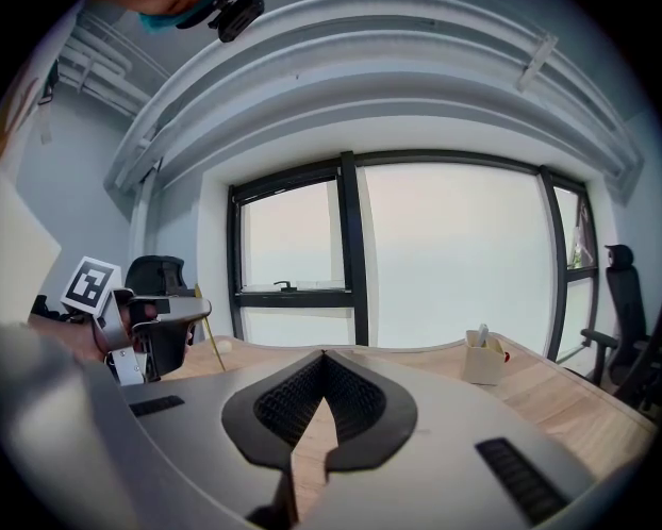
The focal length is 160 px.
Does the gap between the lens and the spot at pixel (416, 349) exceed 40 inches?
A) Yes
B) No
B
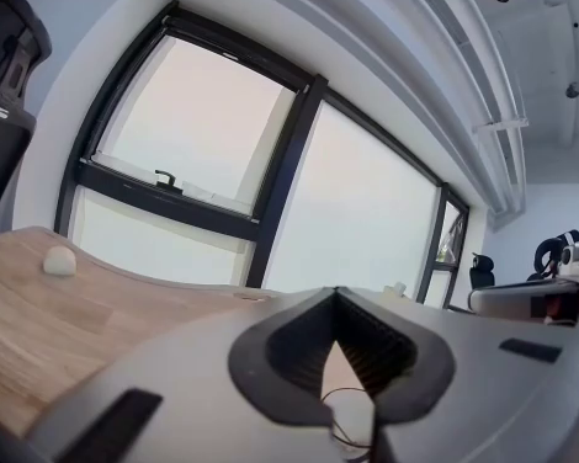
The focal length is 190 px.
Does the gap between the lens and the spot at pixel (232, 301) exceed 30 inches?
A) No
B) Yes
A
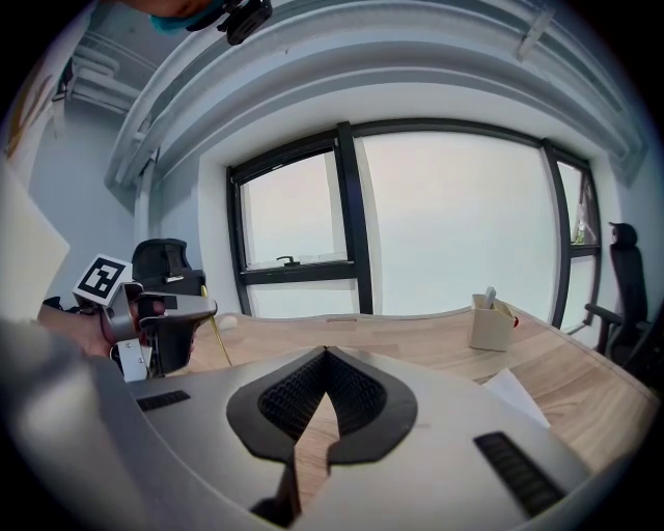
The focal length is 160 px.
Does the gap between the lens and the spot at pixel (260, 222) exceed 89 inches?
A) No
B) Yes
A
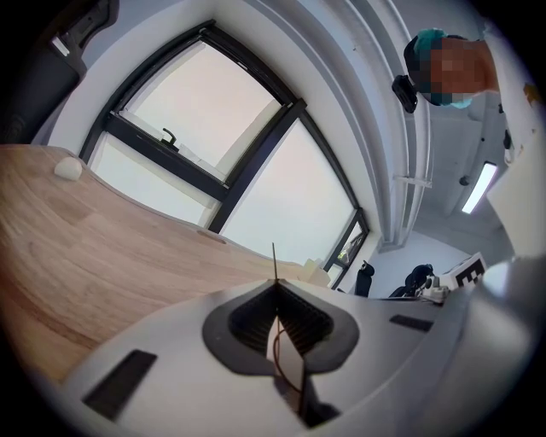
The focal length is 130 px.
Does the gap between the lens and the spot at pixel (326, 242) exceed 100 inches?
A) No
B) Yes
A
